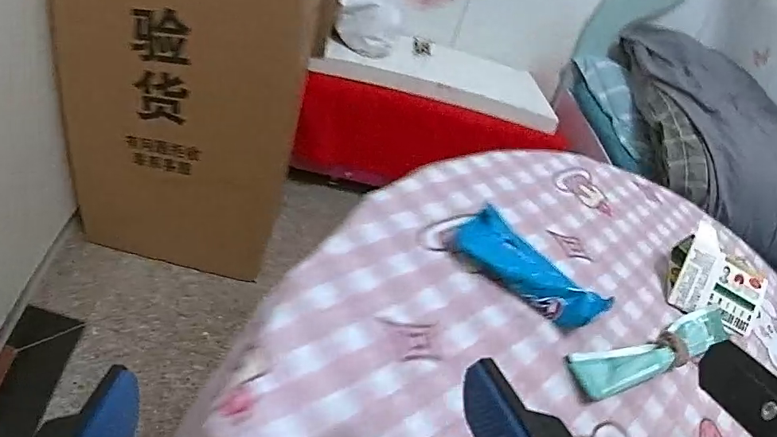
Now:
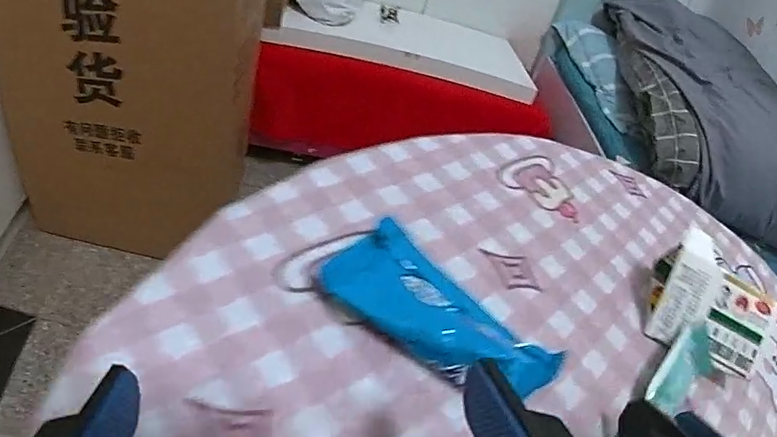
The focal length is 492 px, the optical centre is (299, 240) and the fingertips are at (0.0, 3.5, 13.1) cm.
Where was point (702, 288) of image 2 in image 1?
[709, 268]
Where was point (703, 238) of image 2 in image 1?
[709, 231]
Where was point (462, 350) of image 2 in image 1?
[551, 287]
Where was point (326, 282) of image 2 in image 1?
[457, 242]
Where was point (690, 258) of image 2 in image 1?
[700, 245]
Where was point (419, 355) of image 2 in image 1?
[520, 291]
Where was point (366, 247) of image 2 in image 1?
[477, 222]
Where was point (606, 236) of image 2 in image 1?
[633, 227]
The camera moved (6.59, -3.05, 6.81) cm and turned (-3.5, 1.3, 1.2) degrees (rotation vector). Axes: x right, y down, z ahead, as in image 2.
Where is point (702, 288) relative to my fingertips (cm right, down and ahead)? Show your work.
Match in image 1: (709, 268)
Lens distortion: too large to triangulate
Depth by eye ≈ 17.3 cm
Right of the camera ≈ 19.0 cm
Down from the camera ≈ 2.3 cm
From the fingertips = (right, down, depth) − fingertips = (19.0, 2.3, 17.3) − (0.0, 3.5, 13.1) = (19.0, -1.2, 4.2) cm
Would the fingertips close on that exact spot? no
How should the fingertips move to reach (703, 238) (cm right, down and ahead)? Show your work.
Match in image 1: (709, 231)
Lens distortion: too large to triangulate
Depth by eye ≈ 18.7 cm
Right of the camera ≈ 20.6 cm
Down from the camera ≈ -0.1 cm
From the fingertips = (right, down, depth) − fingertips = (20.6, -0.1, 18.7) − (0.0, 3.5, 13.1) = (20.6, -3.6, 5.6) cm
Would the fingertips close on that exact spot? no
